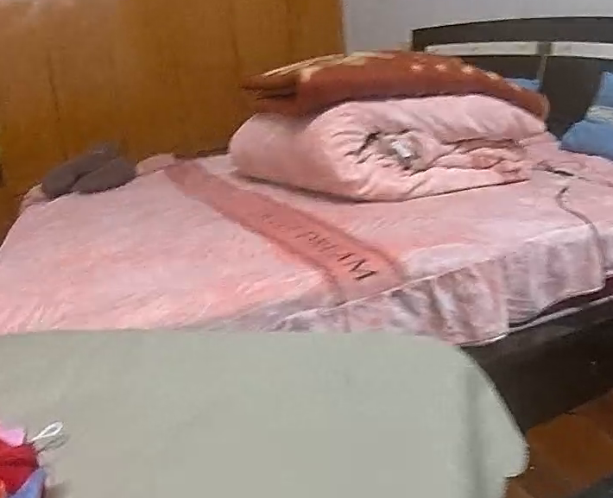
i need the depth for the point at <112, 248>
A rough figure will do. 103 centimetres
is the point at <534, 72> behind the point at <252, 359> depth-wise yep
camera to the point at <533, 135> distance pls
A rough figure will do. 132 centimetres
